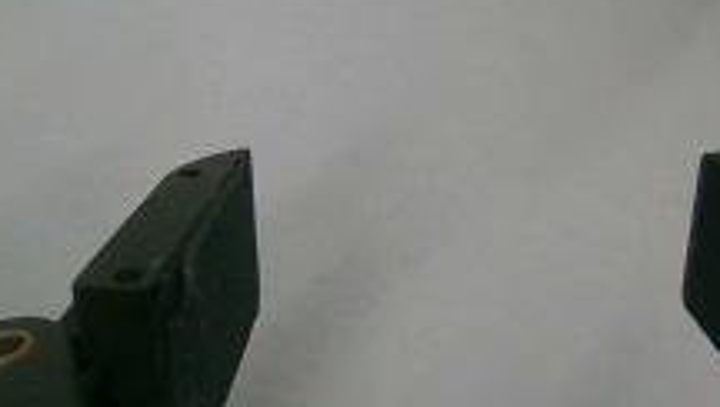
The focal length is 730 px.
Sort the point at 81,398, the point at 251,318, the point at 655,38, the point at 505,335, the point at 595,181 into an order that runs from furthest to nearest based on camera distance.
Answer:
1. the point at 655,38
2. the point at 595,181
3. the point at 505,335
4. the point at 251,318
5. the point at 81,398

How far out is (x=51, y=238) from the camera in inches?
5.67

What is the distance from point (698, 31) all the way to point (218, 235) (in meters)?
0.199

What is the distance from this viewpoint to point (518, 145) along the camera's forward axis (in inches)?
7.38

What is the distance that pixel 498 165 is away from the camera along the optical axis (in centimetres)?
18.3

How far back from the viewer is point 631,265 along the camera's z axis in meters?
0.181

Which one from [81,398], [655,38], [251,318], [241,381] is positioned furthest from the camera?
[655,38]

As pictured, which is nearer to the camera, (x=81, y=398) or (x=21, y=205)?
(x=81, y=398)

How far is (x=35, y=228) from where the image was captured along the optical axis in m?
0.144

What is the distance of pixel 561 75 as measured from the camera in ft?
0.664

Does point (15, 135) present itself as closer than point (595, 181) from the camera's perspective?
Yes

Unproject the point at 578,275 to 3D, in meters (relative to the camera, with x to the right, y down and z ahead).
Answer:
(0.054, 0.018, 0.175)

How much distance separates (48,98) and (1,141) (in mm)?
13

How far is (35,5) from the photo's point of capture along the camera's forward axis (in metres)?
0.165

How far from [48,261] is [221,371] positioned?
0.069 meters

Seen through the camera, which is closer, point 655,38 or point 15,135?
point 15,135

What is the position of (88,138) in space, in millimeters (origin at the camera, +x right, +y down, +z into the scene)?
(-57, -14, 155)

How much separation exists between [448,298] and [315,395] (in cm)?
3.7

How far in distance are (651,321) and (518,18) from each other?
0.093 m

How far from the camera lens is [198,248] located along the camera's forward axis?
8.0 cm

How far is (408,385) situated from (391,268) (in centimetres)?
2.6

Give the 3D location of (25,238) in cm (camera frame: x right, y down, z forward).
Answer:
(-6.4, 0.7, 14.3)

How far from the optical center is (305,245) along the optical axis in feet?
0.520
